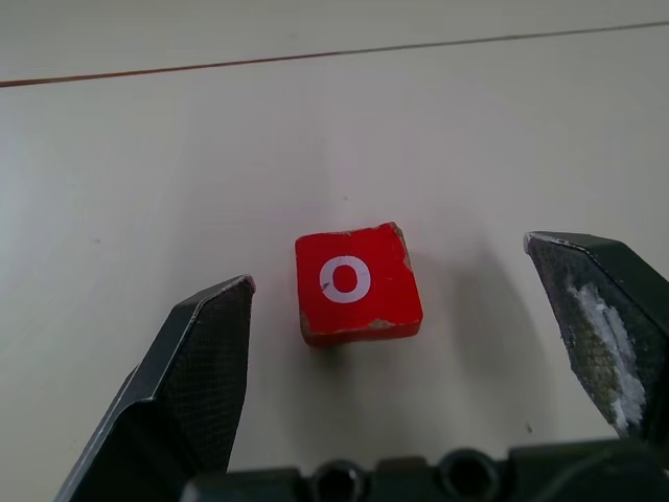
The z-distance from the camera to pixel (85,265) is 13.3 cm.
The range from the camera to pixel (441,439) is 10.2 cm.
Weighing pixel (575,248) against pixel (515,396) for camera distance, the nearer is pixel (575,248).
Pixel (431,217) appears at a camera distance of 13.6 cm.
